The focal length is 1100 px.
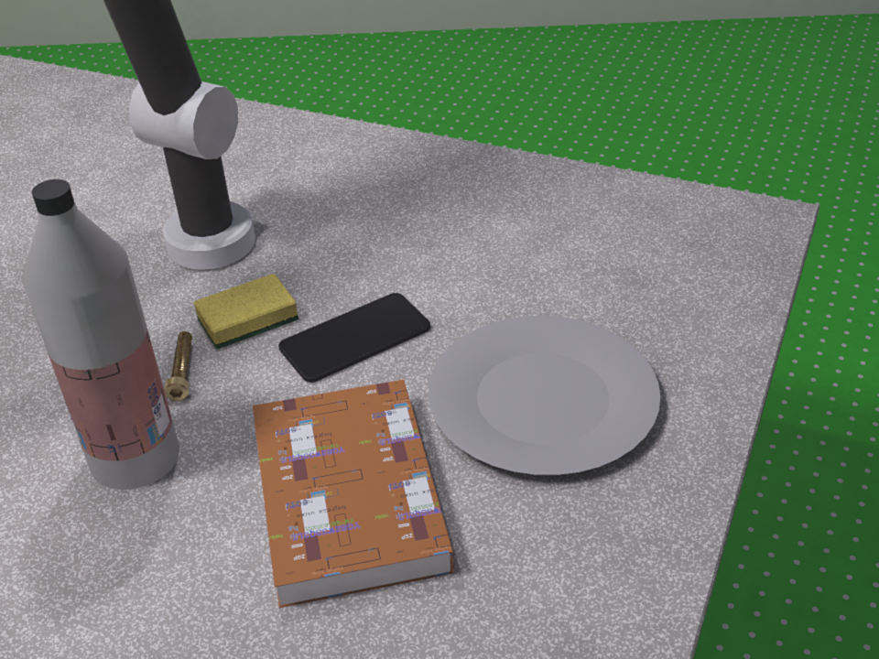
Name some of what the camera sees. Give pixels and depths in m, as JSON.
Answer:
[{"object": "bottle", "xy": [98, 343], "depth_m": 0.931}, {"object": "phone", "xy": [353, 337], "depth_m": 1.192}]

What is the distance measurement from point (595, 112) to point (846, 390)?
45.28 inches

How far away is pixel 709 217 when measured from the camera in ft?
4.444

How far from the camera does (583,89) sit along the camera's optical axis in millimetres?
3021

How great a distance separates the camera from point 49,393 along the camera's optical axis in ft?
3.786

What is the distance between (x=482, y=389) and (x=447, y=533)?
21.2 cm

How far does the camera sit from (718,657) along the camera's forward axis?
1649 millimetres

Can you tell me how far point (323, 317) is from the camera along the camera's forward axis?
4.047 feet

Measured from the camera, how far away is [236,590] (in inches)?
37.44

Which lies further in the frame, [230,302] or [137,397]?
[230,302]

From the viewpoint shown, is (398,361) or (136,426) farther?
(398,361)

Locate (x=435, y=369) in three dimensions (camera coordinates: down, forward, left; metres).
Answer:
(0.041, 1.138, 0.004)

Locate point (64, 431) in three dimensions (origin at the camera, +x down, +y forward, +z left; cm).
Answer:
(10.3, 110.9, 38.0)

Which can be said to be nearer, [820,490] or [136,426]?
[136,426]

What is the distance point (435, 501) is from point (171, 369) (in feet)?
1.187

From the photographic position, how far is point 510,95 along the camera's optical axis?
9.870ft

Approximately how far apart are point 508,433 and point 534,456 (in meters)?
0.045

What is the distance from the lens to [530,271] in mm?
1284
